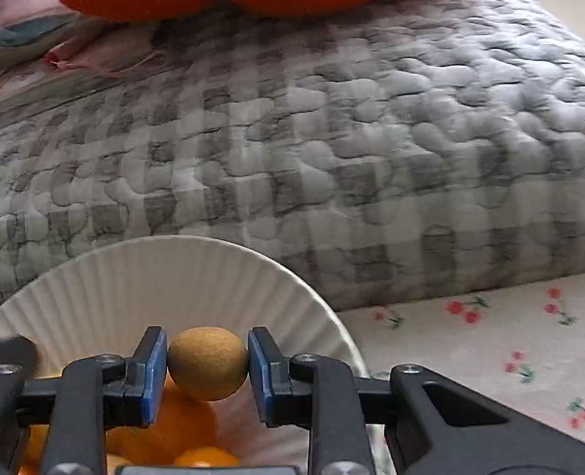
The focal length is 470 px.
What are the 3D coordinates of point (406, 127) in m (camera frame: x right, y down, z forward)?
(0.051, -0.047, 0.197)

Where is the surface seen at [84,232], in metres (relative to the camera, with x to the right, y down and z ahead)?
(-0.104, -0.002, 0.218)

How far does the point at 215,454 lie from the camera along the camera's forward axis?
0.450 feet

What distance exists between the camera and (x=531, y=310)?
18.1 cm

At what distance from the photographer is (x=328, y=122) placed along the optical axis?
207 millimetres

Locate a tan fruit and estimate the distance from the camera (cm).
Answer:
(207, 363), 12.7 cm

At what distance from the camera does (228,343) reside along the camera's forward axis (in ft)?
0.434

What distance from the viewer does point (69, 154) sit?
0.801ft

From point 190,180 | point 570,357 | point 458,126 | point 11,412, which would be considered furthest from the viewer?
point 190,180

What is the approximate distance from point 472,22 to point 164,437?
0.856 feet

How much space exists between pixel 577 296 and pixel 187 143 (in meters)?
0.197

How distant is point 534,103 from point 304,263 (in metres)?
0.130

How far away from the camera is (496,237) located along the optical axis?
0.619 ft

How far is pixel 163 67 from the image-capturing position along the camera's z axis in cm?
28.7

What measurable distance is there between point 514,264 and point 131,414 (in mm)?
169

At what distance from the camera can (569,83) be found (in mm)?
193

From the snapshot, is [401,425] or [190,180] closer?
[401,425]
